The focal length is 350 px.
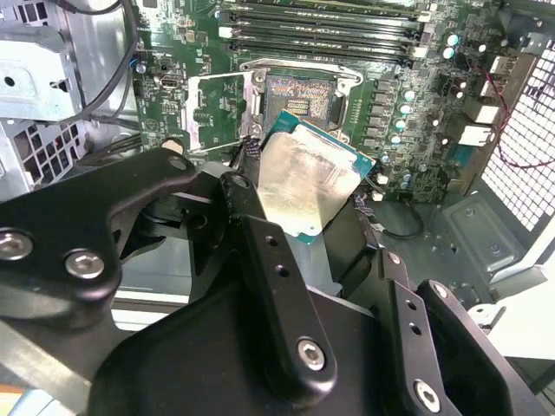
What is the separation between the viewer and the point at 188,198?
0.104 meters

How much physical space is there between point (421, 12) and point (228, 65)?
0.149 meters

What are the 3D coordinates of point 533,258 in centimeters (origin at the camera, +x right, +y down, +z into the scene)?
(16.9, 3.4, 22.2)

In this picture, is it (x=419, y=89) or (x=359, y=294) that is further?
(x=419, y=89)

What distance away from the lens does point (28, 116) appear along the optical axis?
0.227m

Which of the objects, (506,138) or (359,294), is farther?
(506,138)

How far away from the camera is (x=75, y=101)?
0.226m

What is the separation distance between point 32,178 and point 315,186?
243 millimetres

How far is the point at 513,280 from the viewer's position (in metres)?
0.229

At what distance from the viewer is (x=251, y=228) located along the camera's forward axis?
0.289ft

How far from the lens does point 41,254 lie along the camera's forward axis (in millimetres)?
60

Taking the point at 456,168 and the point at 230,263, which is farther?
the point at 456,168

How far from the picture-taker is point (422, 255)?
298 mm

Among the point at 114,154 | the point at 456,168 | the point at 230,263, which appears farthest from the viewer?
the point at 114,154

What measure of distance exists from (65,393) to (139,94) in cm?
28.2

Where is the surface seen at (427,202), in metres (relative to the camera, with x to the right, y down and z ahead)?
(0.158, -0.004, 0.358)

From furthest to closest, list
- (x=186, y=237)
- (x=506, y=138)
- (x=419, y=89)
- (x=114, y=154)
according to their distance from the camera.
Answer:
(x=114, y=154)
(x=419, y=89)
(x=506, y=138)
(x=186, y=237)

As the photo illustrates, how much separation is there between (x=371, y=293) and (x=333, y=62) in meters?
0.228

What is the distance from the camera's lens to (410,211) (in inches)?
13.53

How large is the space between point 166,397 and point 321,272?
0.744 ft

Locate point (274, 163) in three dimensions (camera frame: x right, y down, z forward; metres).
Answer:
(-0.001, -0.017, 0.136)

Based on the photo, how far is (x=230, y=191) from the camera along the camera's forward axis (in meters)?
0.106

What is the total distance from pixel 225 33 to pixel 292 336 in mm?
245
